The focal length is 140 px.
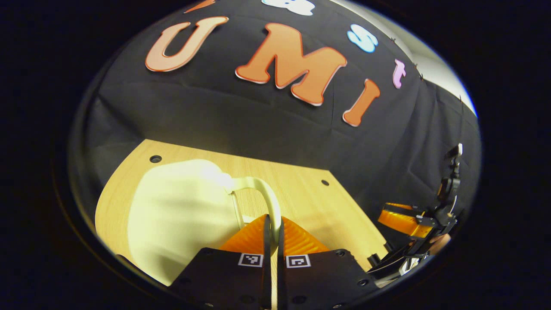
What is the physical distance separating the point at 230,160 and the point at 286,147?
0.900ft

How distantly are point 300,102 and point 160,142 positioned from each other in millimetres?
675

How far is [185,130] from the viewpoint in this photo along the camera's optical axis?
1.590 feet

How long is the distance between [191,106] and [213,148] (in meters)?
0.244

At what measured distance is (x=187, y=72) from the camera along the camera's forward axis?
1.036 feet

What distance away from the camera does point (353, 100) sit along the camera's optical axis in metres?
0.542

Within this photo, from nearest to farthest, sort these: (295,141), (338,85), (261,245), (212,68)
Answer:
(261,245) → (212,68) → (338,85) → (295,141)

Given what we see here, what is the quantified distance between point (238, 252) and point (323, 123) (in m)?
0.651

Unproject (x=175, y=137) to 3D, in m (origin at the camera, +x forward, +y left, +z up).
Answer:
(0.498, 0.448, 0.104)

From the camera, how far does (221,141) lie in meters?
0.579

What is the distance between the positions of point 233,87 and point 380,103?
2.532 feet

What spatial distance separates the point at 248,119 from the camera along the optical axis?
533mm

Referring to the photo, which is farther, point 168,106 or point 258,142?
point 258,142

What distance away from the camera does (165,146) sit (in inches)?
19.30

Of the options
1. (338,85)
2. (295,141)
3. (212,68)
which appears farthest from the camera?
(295,141)

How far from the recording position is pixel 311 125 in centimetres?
60.7

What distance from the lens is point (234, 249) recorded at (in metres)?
0.075

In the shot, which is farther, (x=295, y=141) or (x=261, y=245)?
(x=295, y=141)

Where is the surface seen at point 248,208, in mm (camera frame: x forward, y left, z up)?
(443, 93, -198)

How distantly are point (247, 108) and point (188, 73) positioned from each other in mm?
287

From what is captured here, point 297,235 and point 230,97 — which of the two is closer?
point 297,235

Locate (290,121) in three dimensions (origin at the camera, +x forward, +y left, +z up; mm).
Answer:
(569, -64, 180)

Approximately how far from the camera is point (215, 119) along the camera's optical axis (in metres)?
0.495
